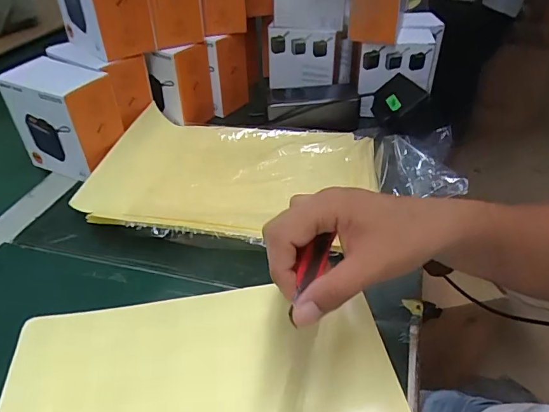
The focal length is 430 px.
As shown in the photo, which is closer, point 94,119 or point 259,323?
point 259,323

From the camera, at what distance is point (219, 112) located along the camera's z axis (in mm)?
642

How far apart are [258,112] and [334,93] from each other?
0.366 ft

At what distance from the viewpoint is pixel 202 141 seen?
1.826 ft

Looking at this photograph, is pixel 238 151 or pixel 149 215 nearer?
pixel 149 215

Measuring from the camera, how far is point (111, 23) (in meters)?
0.510

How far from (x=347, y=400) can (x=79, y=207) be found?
316 millimetres

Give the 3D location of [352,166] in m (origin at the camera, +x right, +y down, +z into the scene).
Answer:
(0.092, -0.046, 0.500)

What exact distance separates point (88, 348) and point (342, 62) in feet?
1.854

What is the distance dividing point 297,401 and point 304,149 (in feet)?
1.039

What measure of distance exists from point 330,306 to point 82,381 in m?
0.206

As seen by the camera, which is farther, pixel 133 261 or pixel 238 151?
pixel 238 151

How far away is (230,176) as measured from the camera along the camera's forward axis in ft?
1.695

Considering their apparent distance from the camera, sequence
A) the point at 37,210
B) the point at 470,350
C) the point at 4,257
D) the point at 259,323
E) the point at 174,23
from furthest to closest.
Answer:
the point at 470,350 → the point at 174,23 → the point at 37,210 → the point at 4,257 → the point at 259,323

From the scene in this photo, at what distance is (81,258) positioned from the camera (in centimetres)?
42.7

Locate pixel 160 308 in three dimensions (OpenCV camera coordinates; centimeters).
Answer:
(-9.9, 8.9, 38.5)

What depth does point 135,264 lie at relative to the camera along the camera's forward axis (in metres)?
0.421

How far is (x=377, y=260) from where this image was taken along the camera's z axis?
26.1cm

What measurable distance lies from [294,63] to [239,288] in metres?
0.393

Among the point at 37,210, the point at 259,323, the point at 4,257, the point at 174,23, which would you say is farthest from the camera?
the point at 174,23

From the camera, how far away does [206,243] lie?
418mm

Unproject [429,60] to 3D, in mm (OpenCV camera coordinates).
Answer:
(212, -199, 578)

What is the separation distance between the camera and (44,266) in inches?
16.49
